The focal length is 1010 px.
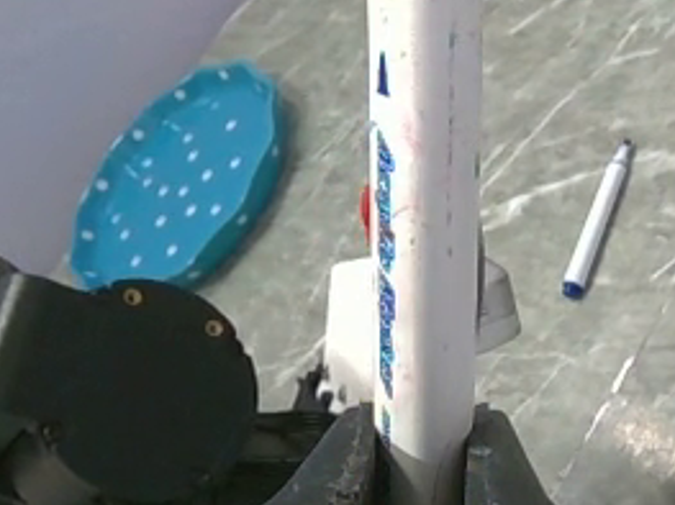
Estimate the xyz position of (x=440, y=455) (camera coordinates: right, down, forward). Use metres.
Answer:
(0.013, 0.025, 0.124)

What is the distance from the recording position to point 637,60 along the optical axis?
516 mm

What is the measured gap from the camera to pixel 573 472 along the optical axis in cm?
41.4

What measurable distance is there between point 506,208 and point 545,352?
94mm

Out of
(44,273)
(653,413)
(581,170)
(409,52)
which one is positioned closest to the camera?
(409,52)

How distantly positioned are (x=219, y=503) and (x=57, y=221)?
0.586 metres

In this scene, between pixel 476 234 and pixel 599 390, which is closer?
pixel 476 234

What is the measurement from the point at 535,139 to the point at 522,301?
3.97 inches

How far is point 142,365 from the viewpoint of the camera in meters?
0.250

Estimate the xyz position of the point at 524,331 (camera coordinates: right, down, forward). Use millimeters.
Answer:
(89, 38, 472)

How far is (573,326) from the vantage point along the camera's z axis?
17.91 inches

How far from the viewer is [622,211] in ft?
1.542

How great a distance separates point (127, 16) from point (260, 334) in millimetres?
341

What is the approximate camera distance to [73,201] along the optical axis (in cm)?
83.0

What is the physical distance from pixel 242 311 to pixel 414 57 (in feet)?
1.709

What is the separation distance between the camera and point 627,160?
0.483m

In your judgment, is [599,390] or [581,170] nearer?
[599,390]

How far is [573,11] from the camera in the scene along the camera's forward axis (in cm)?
56.8

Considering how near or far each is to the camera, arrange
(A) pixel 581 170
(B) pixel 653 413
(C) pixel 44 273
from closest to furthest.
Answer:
(B) pixel 653 413 < (A) pixel 581 170 < (C) pixel 44 273

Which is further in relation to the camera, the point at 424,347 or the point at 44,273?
the point at 44,273

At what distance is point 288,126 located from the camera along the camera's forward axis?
0.696 m

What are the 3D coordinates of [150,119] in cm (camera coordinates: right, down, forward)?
(-13.7, -9.8, 78.2)

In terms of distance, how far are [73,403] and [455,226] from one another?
14.9 centimetres
